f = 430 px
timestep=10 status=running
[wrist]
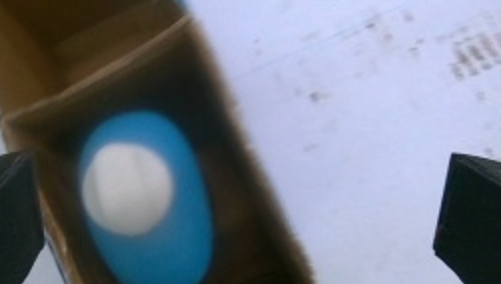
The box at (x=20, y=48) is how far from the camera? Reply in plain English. The depth is 254 millimeters.
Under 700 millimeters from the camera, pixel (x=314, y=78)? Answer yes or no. Yes.
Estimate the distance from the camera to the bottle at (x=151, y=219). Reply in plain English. Depth: 155 millimeters.
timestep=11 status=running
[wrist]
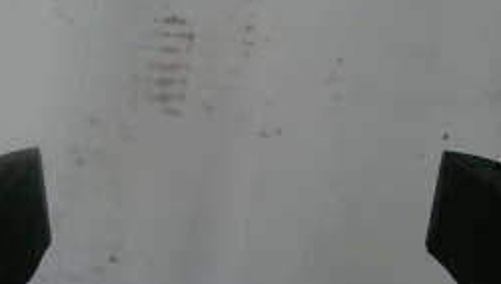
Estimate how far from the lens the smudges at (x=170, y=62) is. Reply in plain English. 310 millimeters, roughly.
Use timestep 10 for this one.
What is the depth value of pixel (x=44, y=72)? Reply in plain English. 285 millimeters from the camera.
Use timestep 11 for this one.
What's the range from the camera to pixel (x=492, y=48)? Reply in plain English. About 315 millimeters from the camera.
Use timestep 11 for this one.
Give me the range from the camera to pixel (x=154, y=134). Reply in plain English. 311 millimeters from the camera.
